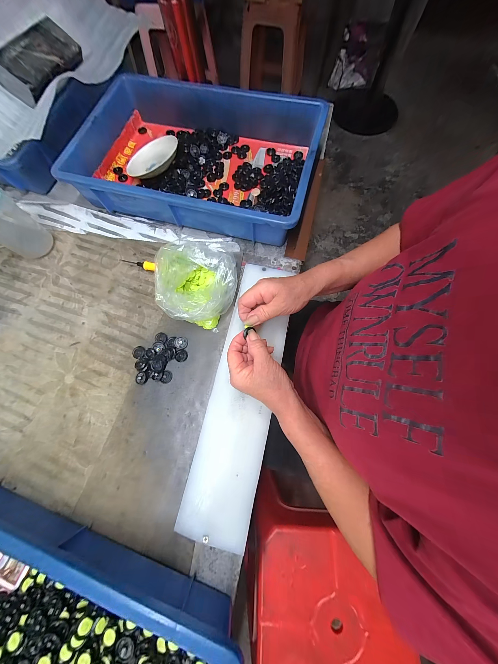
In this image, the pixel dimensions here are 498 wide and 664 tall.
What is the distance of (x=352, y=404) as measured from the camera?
0.210m

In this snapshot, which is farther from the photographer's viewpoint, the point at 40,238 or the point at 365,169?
the point at 365,169

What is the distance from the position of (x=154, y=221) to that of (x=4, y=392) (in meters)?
0.374

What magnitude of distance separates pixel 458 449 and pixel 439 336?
0.077 meters

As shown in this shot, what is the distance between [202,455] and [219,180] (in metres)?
0.502

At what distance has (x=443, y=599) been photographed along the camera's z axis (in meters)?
0.139

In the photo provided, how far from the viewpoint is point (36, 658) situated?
0.717ft

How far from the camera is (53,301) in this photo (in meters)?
0.367

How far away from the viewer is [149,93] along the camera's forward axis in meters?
0.427

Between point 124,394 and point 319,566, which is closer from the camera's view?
point 124,394

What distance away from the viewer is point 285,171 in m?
0.424

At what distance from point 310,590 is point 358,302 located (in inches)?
20.55

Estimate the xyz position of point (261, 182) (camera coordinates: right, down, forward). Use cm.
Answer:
(2.5, -30.2, 42.4)

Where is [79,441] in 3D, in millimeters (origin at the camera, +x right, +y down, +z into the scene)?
(-247, 160, 306)

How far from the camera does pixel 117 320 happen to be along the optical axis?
1.175 ft

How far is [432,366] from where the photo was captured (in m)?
0.157

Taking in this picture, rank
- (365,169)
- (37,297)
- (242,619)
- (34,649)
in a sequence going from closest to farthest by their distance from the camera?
(34,649)
(37,297)
(242,619)
(365,169)

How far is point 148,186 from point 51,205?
0.647 ft

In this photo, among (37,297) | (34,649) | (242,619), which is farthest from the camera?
(242,619)

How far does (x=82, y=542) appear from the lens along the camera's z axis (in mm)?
240

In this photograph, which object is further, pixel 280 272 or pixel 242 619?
pixel 242 619

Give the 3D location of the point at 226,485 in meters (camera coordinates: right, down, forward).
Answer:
(-0.031, 0.206, 0.281)

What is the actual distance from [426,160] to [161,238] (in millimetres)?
1640
